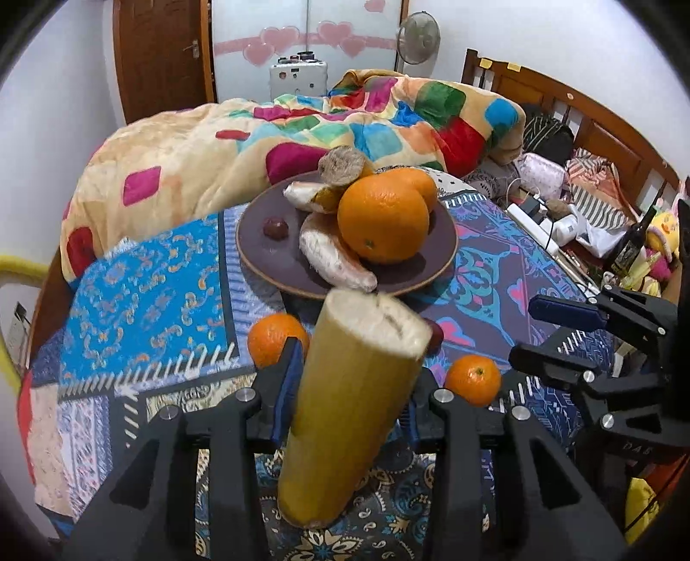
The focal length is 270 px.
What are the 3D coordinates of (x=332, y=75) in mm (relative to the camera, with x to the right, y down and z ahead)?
(-103, -1534, 1577)

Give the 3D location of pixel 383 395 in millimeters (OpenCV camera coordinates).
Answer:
(10, 31, 66)

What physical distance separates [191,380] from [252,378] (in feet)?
0.14

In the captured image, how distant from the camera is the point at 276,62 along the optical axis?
1380mm

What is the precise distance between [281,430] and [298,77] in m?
1.76

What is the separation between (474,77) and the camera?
114.1 centimetres

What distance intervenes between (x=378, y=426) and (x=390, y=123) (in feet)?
2.26

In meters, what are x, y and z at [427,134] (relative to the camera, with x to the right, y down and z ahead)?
(0.196, -0.344, 0.550)

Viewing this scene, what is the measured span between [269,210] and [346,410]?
22.3 centimetres

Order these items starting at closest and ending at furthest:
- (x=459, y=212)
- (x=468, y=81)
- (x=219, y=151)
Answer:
(x=459, y=212)
(x=219, y=151)
(x=468, y=81)

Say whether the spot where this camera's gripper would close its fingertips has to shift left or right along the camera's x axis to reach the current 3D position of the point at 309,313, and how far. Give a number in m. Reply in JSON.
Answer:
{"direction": "left", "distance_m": 0.025}

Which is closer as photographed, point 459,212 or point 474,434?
point 474,434

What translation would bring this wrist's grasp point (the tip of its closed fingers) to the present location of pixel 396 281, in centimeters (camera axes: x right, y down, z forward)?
(3.6, -3.2, 5.6)

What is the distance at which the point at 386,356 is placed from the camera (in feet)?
0.21

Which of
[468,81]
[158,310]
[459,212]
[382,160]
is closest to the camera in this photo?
[158,310]

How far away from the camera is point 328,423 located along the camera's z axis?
2.70 inches

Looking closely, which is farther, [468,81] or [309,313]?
[468,81]

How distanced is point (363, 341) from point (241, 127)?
2.294 feet

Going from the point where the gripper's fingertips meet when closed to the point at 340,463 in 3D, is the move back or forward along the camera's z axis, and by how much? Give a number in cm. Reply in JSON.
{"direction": "back", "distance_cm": 5.9}

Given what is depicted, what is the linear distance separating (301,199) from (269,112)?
80.1 centimetres

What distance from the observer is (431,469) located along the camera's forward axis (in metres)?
0.11

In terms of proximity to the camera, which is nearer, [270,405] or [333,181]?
[270,405]

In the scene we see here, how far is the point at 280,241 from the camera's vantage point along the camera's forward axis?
0.23 metres

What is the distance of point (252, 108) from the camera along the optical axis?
0.73 m

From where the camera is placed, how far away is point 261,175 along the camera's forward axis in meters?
0.41

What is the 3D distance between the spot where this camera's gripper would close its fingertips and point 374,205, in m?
0.09

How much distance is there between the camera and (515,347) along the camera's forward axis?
0.12 metres
